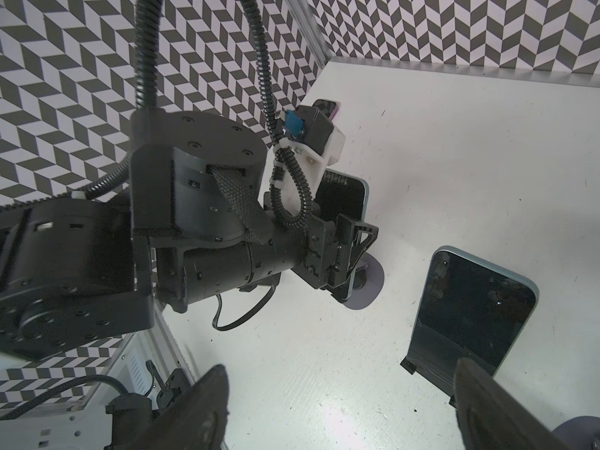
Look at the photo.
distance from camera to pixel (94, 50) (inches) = 17.4
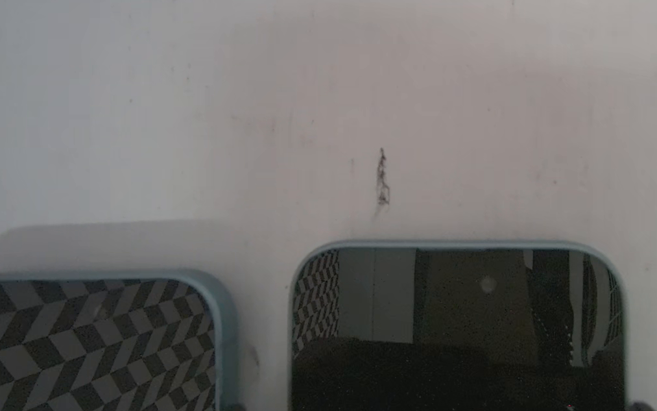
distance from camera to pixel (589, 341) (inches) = 3.4
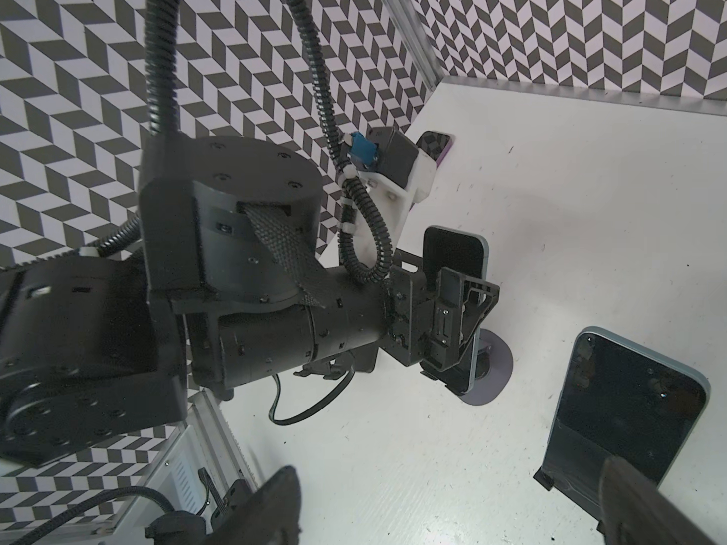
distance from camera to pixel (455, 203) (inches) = 19.6
